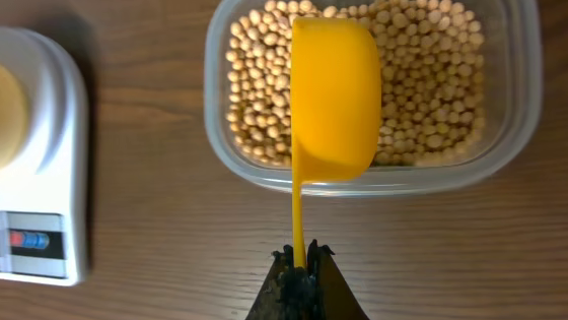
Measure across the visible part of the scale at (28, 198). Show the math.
Actual span ≈ 21.3 cm
Opposite edges: (29, 30), (29, 281)
Span in pixels = 281 − 30 = 251 px
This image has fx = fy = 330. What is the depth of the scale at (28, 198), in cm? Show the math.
Distance from the camera = focal length × actual span / span in pixels = 330 × 21.3 / 251 = 28.0 cm
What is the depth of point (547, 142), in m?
0.199
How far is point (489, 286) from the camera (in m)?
0.203
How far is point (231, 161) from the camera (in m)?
0.173
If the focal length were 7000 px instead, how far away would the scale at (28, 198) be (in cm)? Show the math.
Distance from the camera = focal length × actual span / span in pixels = 7000 × 21.3 / 251 = 594.0 cm
